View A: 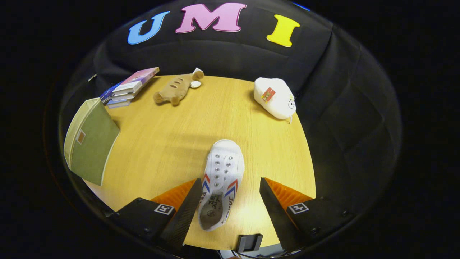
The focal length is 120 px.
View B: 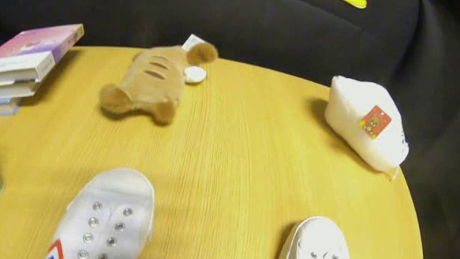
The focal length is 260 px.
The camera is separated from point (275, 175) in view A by 0.28 m.
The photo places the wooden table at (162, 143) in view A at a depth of 0.29 m.
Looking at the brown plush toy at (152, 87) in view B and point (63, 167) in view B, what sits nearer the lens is point (63, 167) in view B.
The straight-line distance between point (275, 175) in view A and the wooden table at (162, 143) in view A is 0.33 m.
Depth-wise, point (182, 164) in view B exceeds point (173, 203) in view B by 0.05 m.
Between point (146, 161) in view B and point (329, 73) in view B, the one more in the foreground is point (146, 161) in view B.
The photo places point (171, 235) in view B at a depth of 0.24 m.
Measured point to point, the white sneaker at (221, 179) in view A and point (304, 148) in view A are 0.30 m apart.
